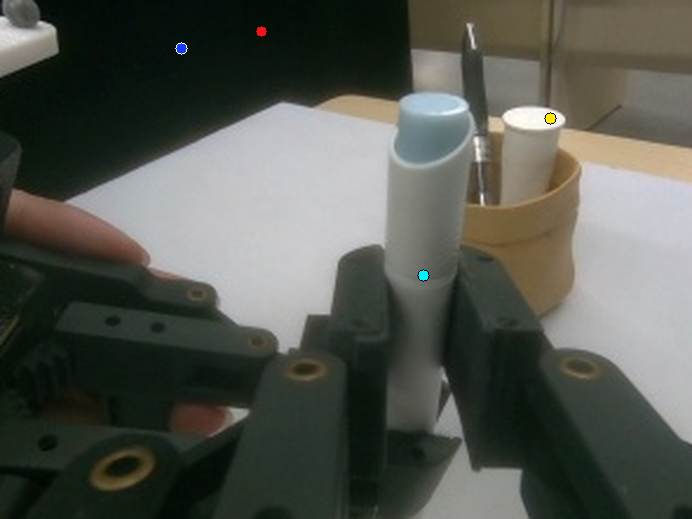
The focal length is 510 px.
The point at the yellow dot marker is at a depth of 21.8cm.
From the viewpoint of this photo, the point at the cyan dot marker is 8.5cm away.
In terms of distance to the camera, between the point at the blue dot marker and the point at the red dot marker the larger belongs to the point at the red dot marker.
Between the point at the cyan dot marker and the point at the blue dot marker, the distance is 80.1cm.
